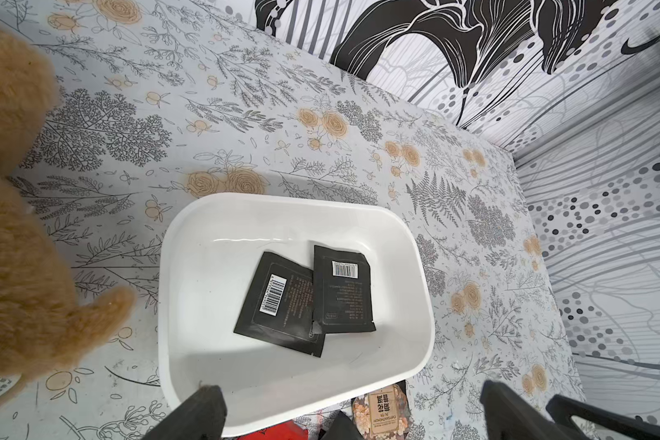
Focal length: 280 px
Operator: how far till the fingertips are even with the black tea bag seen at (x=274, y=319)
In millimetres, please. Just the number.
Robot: 143
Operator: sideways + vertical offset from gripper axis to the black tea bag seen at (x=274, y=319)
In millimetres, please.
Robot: left: 68, down: 98
